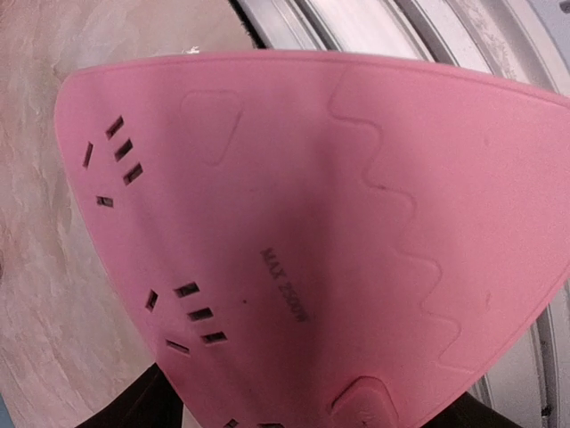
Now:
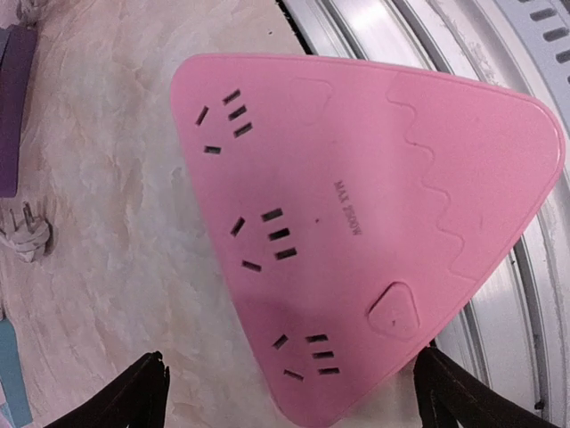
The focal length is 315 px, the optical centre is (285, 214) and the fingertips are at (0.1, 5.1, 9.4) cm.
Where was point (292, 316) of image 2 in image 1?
[237, 403]
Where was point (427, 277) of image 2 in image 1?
[408, 367]
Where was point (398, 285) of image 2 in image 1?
[366, 384]
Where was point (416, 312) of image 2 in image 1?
[394, 408]
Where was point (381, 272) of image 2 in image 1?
[341, 365]
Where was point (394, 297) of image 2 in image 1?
[363, 397]
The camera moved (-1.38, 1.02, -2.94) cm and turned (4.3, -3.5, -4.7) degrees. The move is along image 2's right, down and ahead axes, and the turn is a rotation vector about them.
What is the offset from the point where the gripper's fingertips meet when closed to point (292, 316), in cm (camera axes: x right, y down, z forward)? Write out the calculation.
In image 1: (237, 403)
Lens distortion: too large to triangulate
Depth by eye ≈ 9.7 cm
Right of the camera = (x - centre x) · depth / focal length = (292 - 285) · 9.7 / 315 = 0.2 cm
Down from the camera = (y - centre y) · depth / focal length = (316 - 214) · 9.7 / 315 = 3.1 cm
Offset = (right, down, depth) - fingertips = (0.2, 3.1, 9.7) - (0.1, 5.1, 9.4) = (0.1, -2.0, 0.3) cm
Would closing now pinch that exact spot? maybe
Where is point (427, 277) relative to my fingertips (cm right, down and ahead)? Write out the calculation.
In image 1: (408, 367)
Lens distortion: large, but it has little effect on this depth
Corrected for the turn = (408, 367) rotated by (-4.3, 3.5, 4.7) degrees = (422, 413)
Shift in y = 413 - 277 = 136 px
Pixels from centre = 413 - 214 = 199 px
Depth = (focal length · move down - pixels from centre · move ahead) / shift = (315 · 1.02 - 199 · (-2.94)) / 136 = (321.3 - (-585.06)) / 136 = 906.36 / 136 = 6.7 cm
Right of the camera ≈ 3.3 cm
Down from the camera ≈ 1.5 cm
Offset = (right, down, depth) - fingertips = (3.3, 1.5, 6.7) - (0.1, 5.1, 9.4) = (3.2, -3.6, -2.7) cm
Would closing now pinch that exact spot? no
